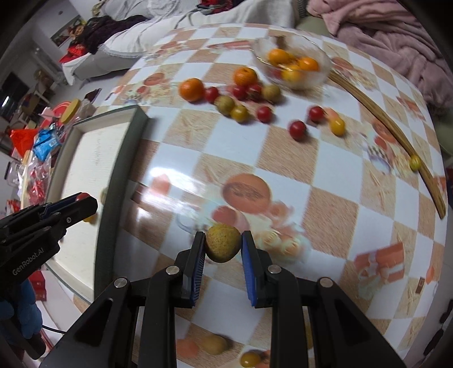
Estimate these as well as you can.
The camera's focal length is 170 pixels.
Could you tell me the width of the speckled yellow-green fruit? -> approx. 23 mm
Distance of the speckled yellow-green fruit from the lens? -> approx. 105 mm
